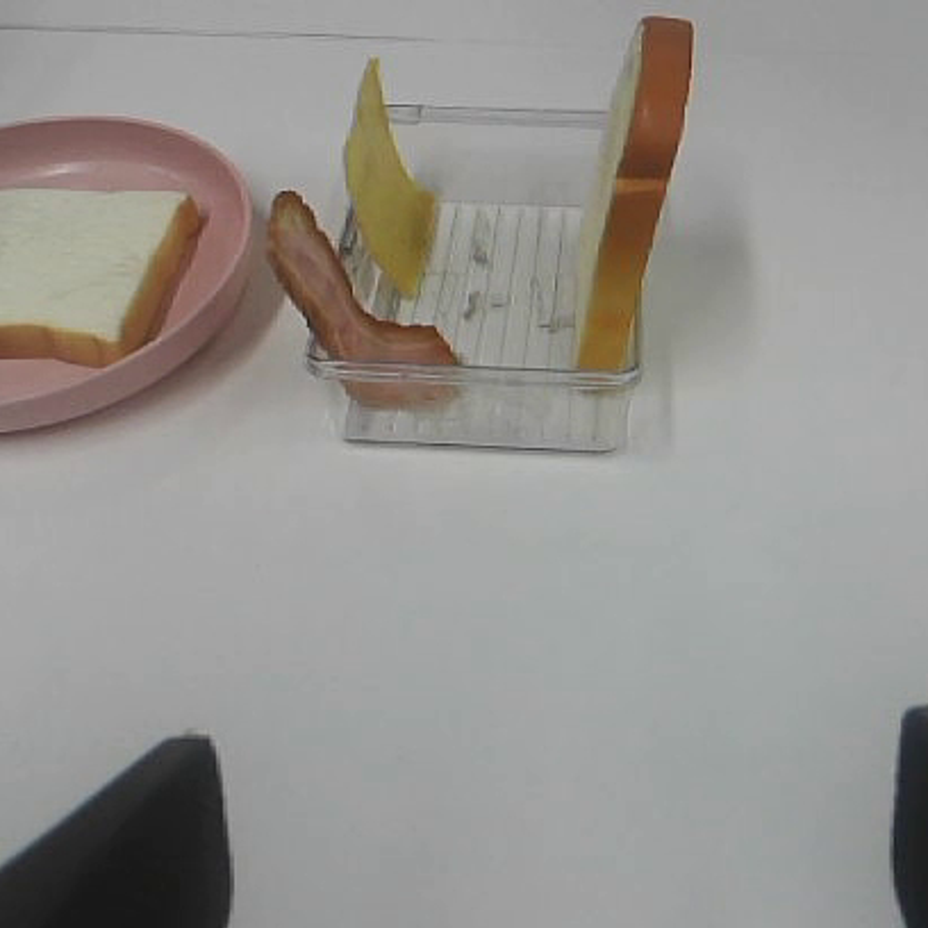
the bacon depth along approach from fingertips - 13.5 inches
the bacon left or right of hand - left
